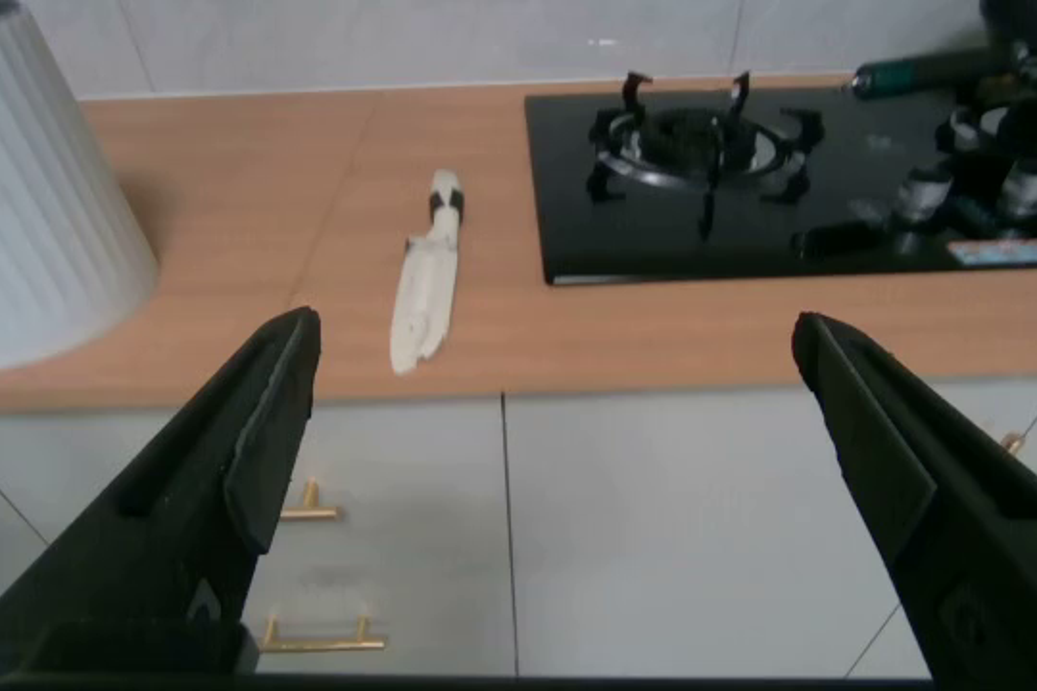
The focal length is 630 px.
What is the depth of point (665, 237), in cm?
51.7
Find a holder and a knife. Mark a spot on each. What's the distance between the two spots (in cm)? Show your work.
Holder: at (10, 192), depth ≈ 36.9 cm
Knife: at (427, 292), depth ≈ 44.2 cm
Offset in the image plane ≈ 24.6 cm
Depth offset = 44.2 - 36.9 = 7.3 cm
Straight-line distance = sqrt(offset in the image plane^2 + depth offset^2) = sqrt(24.6^2 + 7.3^2) = 25.7 cm
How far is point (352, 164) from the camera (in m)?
0.628
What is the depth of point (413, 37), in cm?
81.3
